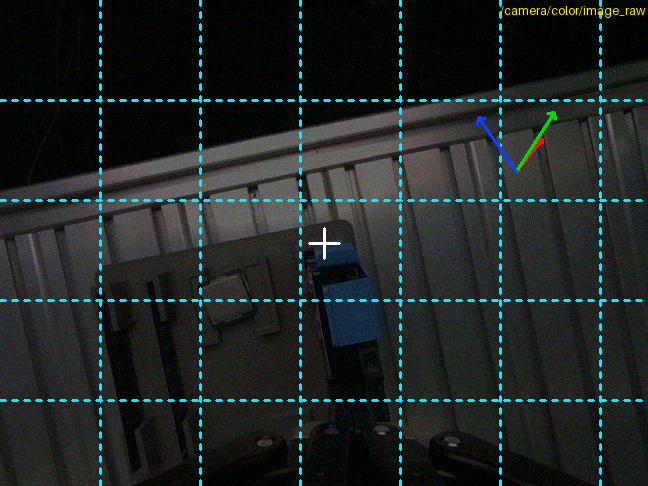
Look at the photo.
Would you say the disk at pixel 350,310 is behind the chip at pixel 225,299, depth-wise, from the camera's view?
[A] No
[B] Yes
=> A
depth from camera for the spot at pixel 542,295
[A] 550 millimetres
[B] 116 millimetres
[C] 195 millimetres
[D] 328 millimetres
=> D
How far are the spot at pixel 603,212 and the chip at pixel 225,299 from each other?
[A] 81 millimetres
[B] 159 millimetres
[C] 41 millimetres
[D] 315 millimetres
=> D
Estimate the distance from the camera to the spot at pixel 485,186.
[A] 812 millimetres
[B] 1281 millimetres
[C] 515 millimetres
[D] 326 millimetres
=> D
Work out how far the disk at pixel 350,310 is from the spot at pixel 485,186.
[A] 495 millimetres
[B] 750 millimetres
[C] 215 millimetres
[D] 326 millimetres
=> C
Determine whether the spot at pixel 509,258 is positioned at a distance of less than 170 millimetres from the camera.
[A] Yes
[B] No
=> B
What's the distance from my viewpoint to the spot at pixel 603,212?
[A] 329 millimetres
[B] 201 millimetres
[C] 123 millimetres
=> A
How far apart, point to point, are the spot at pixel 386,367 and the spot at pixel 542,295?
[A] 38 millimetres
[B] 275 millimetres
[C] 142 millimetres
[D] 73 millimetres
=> C
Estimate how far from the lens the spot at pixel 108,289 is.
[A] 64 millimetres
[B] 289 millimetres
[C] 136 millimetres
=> B
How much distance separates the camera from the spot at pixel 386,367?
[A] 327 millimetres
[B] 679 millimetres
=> A
